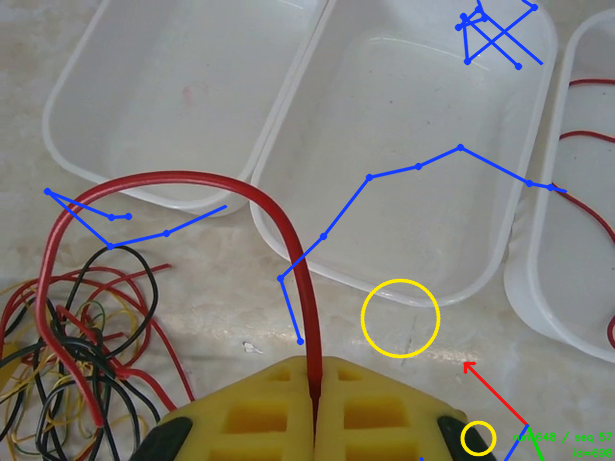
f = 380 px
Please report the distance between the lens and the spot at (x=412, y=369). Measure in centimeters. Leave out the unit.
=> 27.4
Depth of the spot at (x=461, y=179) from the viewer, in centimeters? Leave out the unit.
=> 30.3
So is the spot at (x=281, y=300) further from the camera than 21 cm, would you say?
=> Yes.
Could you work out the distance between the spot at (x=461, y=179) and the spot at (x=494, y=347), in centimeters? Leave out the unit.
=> 13.1
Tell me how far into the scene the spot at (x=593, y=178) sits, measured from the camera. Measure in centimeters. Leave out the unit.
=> 29.8
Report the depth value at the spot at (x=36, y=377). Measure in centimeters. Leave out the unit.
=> 28.2
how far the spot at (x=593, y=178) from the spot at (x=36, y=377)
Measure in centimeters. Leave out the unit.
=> 45.8
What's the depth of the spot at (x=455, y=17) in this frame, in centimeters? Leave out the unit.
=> 30.3
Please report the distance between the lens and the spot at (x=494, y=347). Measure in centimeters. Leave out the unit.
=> 27.5
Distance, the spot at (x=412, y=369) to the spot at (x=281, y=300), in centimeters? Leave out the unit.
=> 10.9
